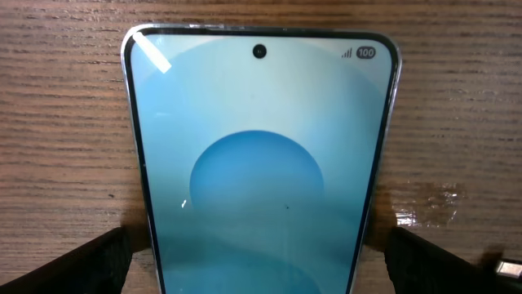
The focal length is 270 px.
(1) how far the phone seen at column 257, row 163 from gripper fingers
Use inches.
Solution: I estimate 1.3 in.
